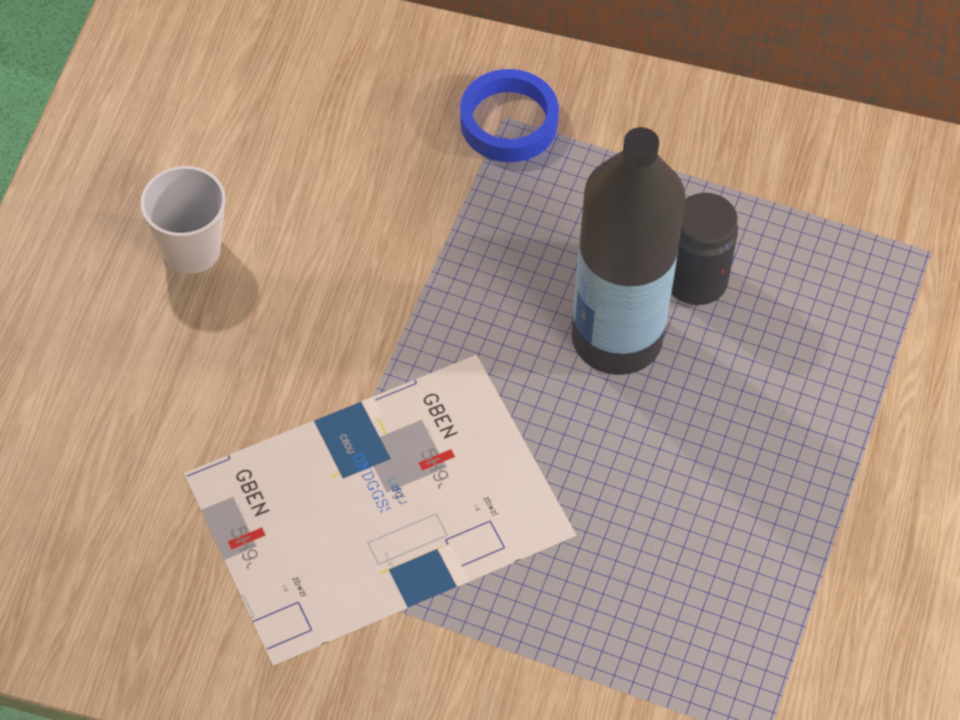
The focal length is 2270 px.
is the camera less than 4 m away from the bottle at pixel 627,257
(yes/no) yes
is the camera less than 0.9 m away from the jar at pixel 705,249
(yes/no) no
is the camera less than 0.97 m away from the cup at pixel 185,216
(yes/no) no
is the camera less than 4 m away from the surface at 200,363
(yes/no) yes
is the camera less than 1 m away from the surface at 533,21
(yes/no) no
